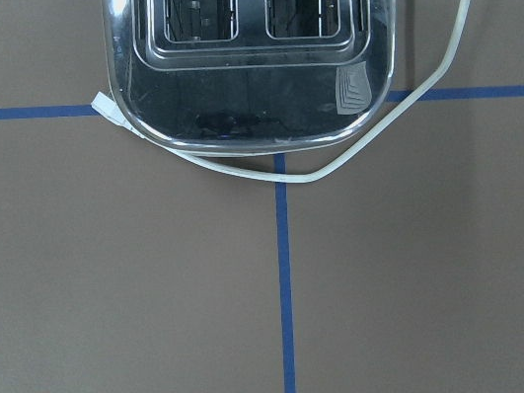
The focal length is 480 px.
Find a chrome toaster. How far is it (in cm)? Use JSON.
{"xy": [248, 27], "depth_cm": 23.9}
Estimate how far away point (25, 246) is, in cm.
42.0
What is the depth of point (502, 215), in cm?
43.1
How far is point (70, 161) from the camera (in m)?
0.42
